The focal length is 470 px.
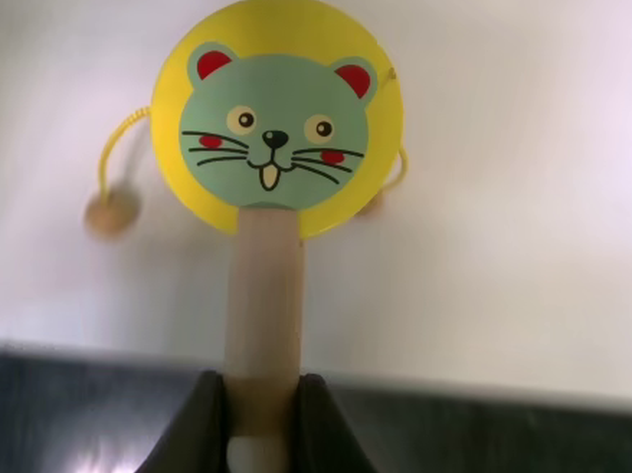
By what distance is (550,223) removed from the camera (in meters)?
0.155

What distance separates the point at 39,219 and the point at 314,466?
0.105m

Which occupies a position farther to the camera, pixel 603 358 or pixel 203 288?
pixel 603 358

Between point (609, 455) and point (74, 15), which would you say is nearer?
point (74, 15)

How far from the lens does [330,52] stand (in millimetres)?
92

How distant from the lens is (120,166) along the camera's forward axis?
0.130m

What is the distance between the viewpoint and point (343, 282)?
13.9cm

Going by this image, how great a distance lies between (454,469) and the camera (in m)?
0.143

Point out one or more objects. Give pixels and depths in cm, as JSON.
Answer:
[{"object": "cat-faced rattle", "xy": [277, 120], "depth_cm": 9.0}, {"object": "white shelf", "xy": [550, 235], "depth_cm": 15.5}]

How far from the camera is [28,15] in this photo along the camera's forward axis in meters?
0.129

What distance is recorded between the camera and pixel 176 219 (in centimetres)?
13.1

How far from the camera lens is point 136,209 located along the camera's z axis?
0.129 metres

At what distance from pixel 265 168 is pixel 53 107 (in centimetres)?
7.9

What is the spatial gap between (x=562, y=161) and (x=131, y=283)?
5.42 inches

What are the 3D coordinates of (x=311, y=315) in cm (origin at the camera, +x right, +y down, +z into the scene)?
(-0.2, 2.3, 13.6)

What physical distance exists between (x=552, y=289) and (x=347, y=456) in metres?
0.114

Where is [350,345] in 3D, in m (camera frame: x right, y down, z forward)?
(0.009, 0.031, 0.137)
